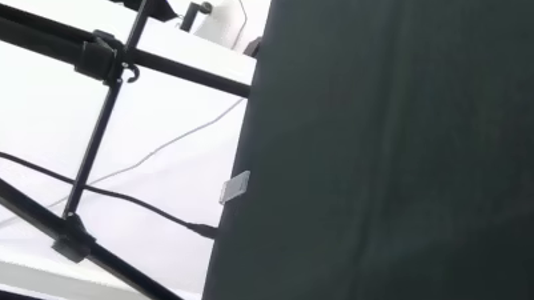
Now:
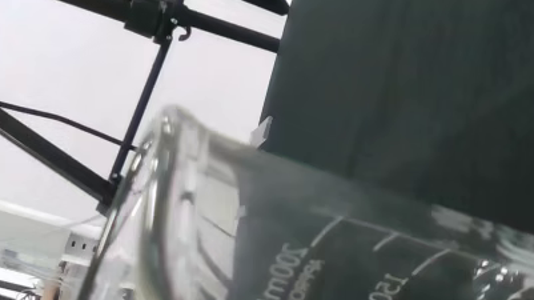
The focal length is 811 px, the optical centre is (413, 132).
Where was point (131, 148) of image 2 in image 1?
[85, 188]
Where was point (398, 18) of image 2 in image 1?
[400, 114]
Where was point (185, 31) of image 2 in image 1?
[134, 73]
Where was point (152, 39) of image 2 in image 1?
[102, 81]
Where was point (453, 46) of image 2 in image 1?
[465, 154]
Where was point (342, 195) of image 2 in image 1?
out of view
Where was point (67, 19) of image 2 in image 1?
out of view
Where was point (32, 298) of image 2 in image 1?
out of view
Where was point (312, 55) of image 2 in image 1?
[295, 122]
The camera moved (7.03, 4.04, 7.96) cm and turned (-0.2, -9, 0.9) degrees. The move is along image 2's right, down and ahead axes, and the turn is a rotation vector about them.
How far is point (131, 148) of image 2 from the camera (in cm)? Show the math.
Match in image 1: (85, 188)
Lens distortion: small
With the camera's turn undone = (85, 188) rotated by (0.2, 9, -0.9) degrees = (226, 186)
Disparity in x = 226 - 131 = 95 px
Pixels from centre = 226 - 413 = -187 px
Depth = (focal length * move right - pixels from centre * move ahead) / disparity = (811 * 7.03 - (-187) * 7.96) / 95 = (5701.33 - (-1488.52)) / 95 = 7189.85 / 95 = 75.7 cm
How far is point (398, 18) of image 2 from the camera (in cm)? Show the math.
Match in image 1: (400, 114)
Lens distortion: small
With the camera's turn undone = (400, 114) rotated by (0.2, 9, -0.9) degrees = (528, 110)
Disparity in x = 528 - 398 = 130 px
Pixels from centre = 528 - 413 = 115 px
Depth = (focal length * move right - pixels from centre * move ahead) / disparity = (811 * 7.03 - 115 * 7.96) / 130 = (5701.33 - 915.4) / 130 = 4785.93 / 130 = 36.8 cm
